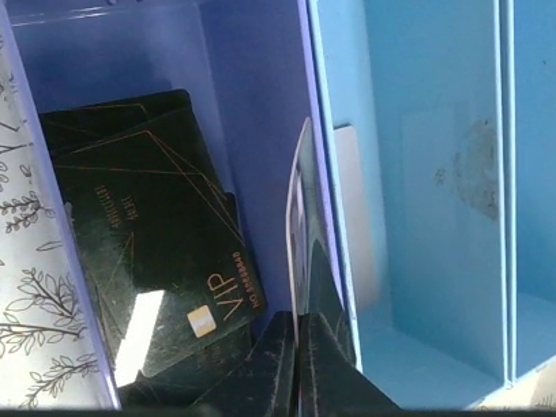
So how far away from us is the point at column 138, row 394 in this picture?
0.206 meters.
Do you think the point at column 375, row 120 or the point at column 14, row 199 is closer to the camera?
The point at column 14, row 199.
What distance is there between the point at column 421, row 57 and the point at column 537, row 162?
0.085 meters.
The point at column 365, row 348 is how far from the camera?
0.266 meters.
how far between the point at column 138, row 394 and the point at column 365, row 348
0.108 meters.
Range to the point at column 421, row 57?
0.226 meters.
